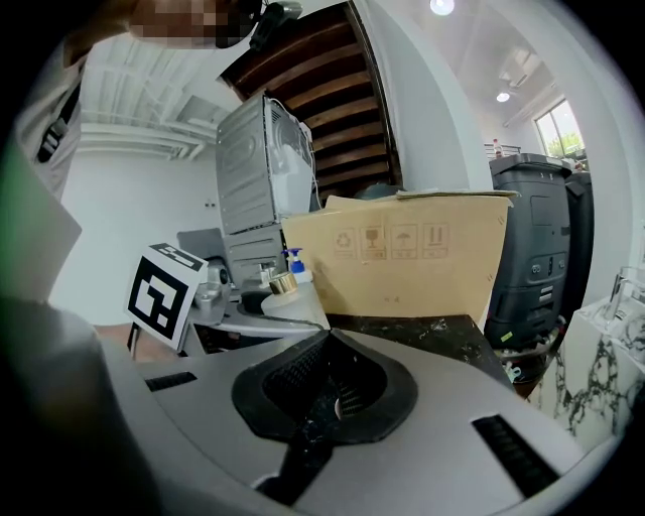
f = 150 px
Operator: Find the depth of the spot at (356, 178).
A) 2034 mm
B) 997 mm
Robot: A
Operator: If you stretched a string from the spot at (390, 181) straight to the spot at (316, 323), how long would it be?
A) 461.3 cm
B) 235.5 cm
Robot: B
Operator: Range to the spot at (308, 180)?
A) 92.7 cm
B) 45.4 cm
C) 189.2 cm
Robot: A
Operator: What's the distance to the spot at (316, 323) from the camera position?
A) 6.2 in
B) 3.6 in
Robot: A
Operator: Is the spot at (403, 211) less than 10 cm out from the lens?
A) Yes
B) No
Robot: B
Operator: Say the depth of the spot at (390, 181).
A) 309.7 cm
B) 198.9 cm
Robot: B
